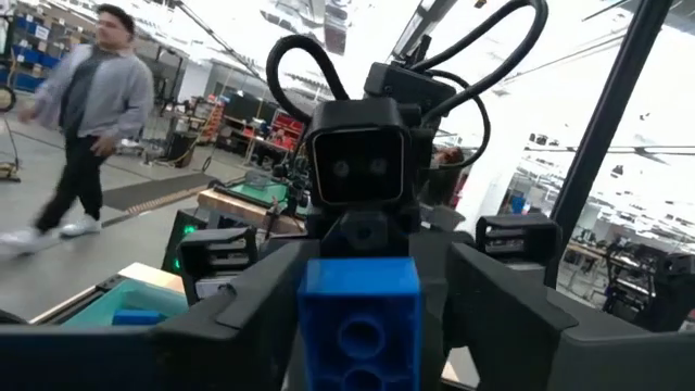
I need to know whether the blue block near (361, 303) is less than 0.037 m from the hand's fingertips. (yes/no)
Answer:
Yes
